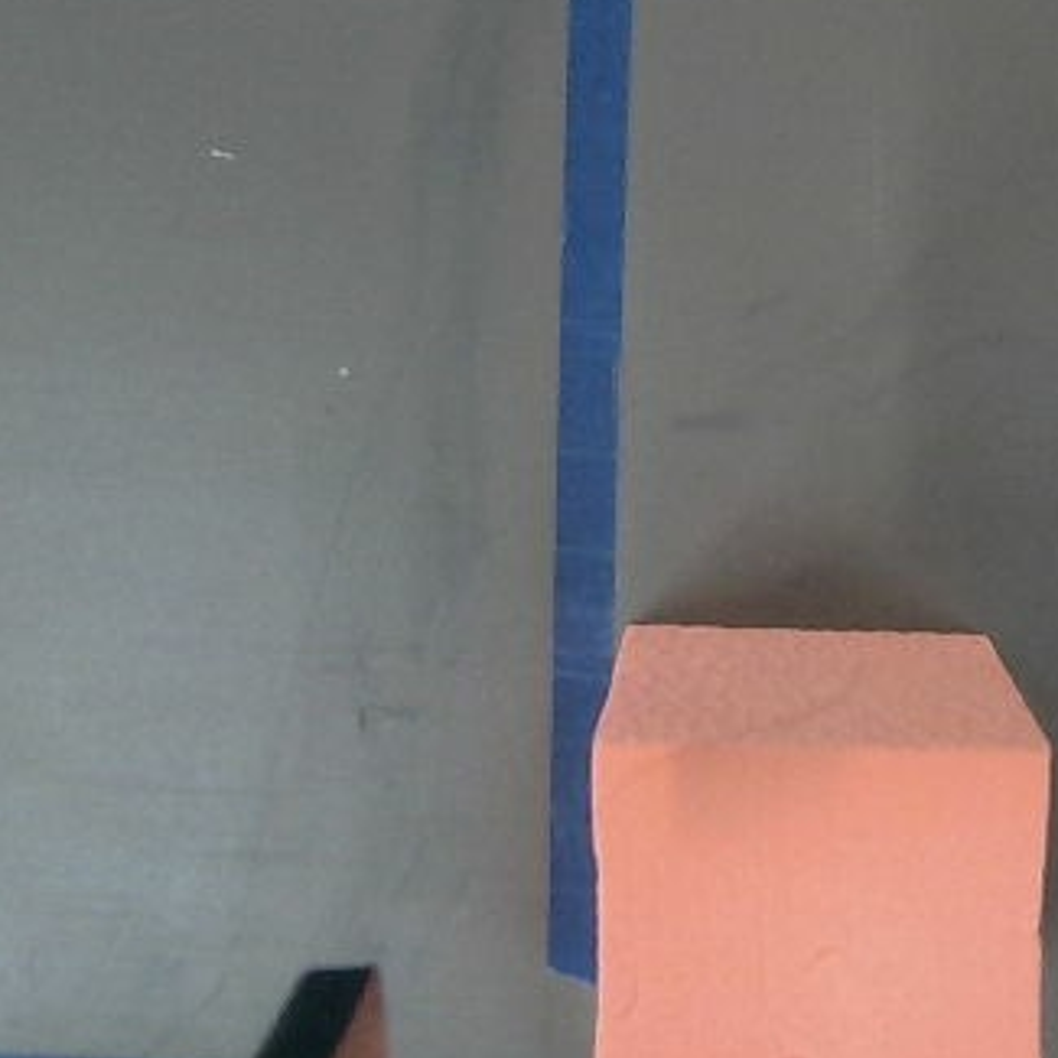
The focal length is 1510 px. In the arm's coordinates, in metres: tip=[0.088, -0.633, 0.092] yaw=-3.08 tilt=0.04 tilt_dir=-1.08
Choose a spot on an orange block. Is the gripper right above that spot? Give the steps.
Orange block: at (821, 802)
Spot straight below the gripper: (823, 884)
Offset right in the picture ≈ 0.000 m
Offset up in the picture ≈ 0.011 m
Picture right, in the arm's axes = (cos(yaw), sin(yaw)) = (cos(-3.08), sin(-3.08)) = (-0.998, -0.062)
Picture up, in the arm's axes = (-sin(yaw), cos(yaw)) = (0.062, -0.998)
Move = offset right * picture right + offset up * picture up = 0.000 * (-0.998, -0.062) + 0.011 * (0.062, -0.998) = (0.001, -0.011) m
Goal = tip + move = (0.088, -0.633) + (0.001, -0.011) = (0.089, -0.644) m
Distance to move = sqrt(0.001^2 + (-0.011)^2) = 0.011 m
Lined up (within 0.02 m)? 0.011 < 0.02, so yes
